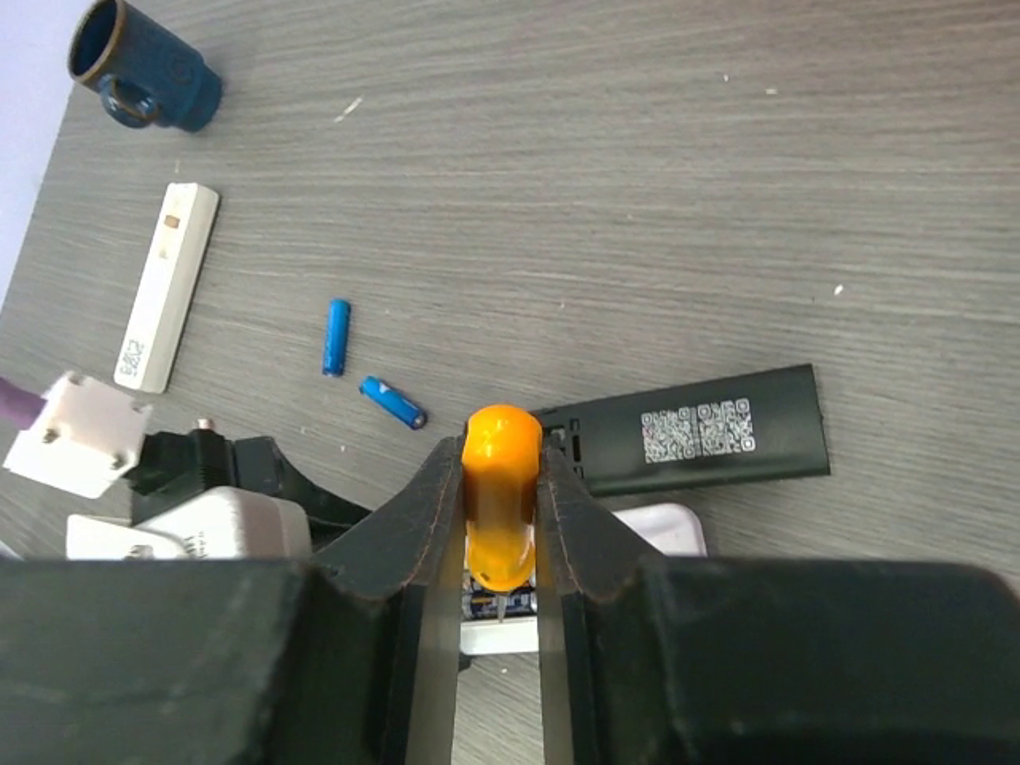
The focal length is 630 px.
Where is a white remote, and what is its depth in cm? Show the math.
Location: (147, 354)
Edges: (137, 389), (196, 183)
Size in the image = √((196 − 137)² + (389 − 183)²) = 214 px
Real size ≈ 14.6 cm
Depth = focal length × real size ÷ size in the image = 630 × 14.6 ÷ 214 = 43.0 cm
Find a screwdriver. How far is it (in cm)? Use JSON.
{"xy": [501, 455], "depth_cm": 12.2}
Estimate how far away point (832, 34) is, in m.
0.246
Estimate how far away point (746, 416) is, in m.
0.222
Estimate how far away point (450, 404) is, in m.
0.308
